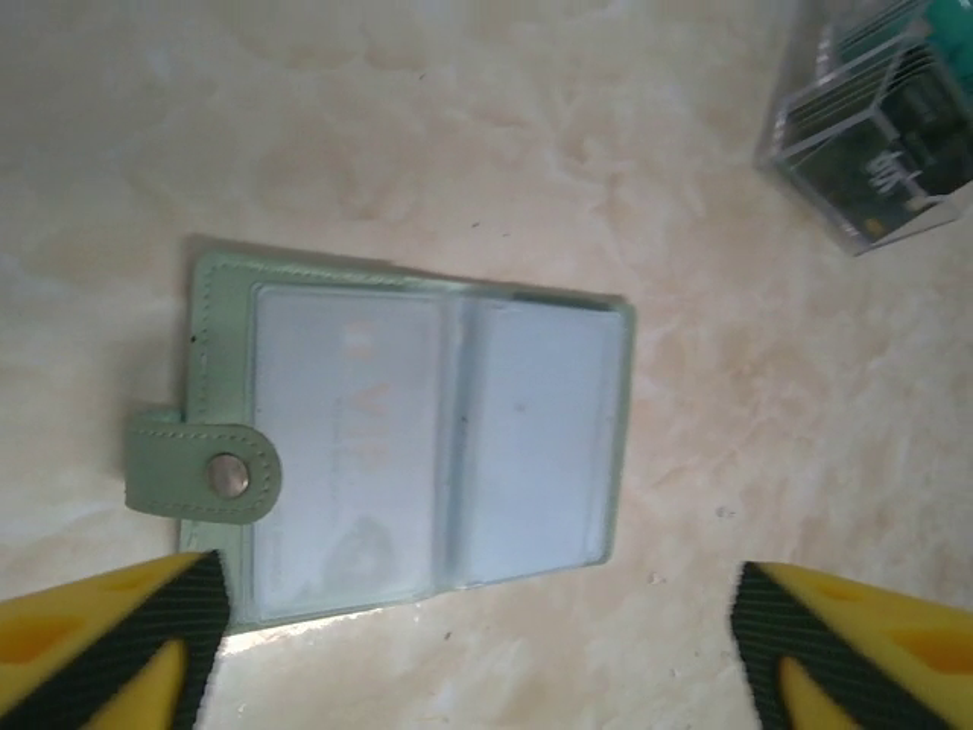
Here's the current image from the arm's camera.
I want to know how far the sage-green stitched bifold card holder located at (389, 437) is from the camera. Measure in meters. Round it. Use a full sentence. Seen from the camera, the sage-green stitched bifold card holder located at (389, 437) lies at a depth of 0.18 meters.
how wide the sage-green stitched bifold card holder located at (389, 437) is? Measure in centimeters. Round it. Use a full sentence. The physical width of the sage-green stitched bifold card holder located at (389, 437) comes out to 10 centimeters.
